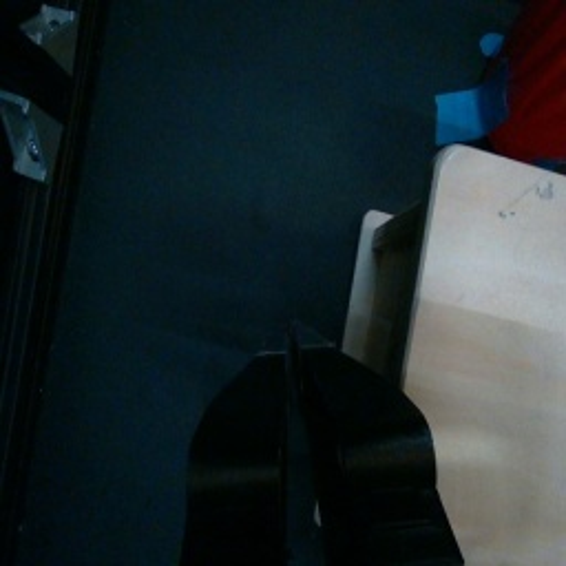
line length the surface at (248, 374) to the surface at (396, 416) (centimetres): 4.3
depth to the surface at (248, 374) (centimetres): 10.0
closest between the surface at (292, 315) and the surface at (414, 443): surface at (414, 443)
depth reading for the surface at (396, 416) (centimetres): 7.6
